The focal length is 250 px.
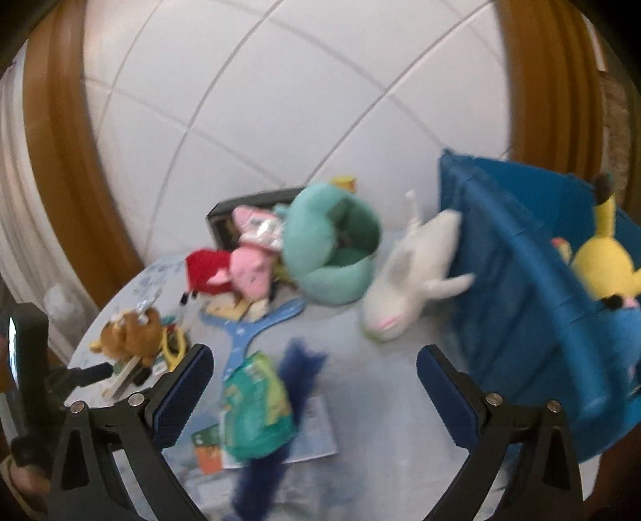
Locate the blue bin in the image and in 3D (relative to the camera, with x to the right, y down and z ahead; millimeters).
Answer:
[521,289], at (172, 13, 153)

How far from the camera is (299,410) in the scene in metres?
0.315

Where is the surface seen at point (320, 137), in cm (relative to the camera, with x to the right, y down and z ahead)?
(1.4, -37.8, 60.9)

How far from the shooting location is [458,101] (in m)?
0.492

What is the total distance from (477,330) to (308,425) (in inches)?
10.23

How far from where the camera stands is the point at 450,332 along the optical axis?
41.7cm

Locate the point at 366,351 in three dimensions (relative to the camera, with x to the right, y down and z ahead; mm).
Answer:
(92, 139, 423)

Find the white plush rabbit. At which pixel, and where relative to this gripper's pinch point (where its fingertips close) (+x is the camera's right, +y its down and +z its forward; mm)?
[405,289], offset (133, -14, 221)

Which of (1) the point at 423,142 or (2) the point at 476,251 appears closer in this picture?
(2) the point at 476,251

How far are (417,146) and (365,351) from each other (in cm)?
57.2

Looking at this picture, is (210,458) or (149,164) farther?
(149,164)

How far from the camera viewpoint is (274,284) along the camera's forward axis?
0.615 metres

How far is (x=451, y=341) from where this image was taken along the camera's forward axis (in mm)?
401

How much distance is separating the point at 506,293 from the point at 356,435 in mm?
280

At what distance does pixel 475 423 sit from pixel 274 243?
1.531ft

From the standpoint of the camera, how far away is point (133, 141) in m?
0.585

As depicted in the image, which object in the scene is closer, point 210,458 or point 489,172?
point 210,458

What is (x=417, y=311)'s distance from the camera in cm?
36.6

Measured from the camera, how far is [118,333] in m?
0.358
